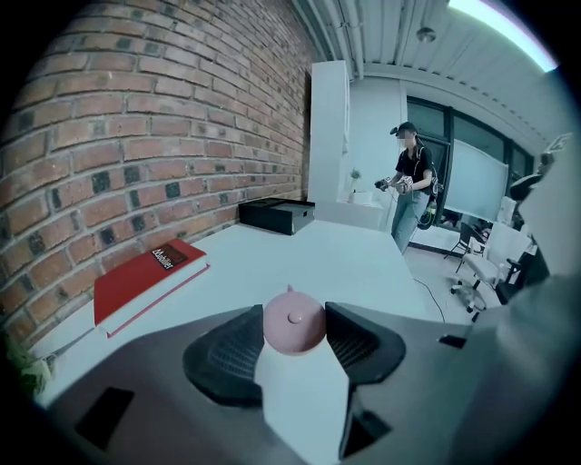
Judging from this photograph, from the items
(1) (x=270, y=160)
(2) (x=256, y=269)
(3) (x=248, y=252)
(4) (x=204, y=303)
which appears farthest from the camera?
(1) (x=270, y=160)

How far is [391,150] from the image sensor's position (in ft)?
5.100

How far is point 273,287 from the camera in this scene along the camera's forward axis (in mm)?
245

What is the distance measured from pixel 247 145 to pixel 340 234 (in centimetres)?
52.2

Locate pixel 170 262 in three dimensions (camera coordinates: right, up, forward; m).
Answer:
(-0.255, -0.056, 0.228)

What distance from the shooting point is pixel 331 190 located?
1.005 meters

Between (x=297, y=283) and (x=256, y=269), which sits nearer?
(x=297, y=283)

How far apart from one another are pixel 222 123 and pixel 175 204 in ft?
1.053

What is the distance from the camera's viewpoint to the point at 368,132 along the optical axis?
1588 millimetres

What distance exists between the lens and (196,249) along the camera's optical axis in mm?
283

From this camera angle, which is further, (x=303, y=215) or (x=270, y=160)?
(x=270, y=160)

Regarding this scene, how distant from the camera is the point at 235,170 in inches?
19.08

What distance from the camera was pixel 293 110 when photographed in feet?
2.403

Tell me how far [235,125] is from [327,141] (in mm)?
717

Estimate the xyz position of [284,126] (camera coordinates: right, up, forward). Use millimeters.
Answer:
(-47, 662, 701)

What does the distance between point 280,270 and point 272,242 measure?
0.127 metres

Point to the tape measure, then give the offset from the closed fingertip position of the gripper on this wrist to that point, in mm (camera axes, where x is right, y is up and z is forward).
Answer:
(292, 321), offset (-8, -7, -21)

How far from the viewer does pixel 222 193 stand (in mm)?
458
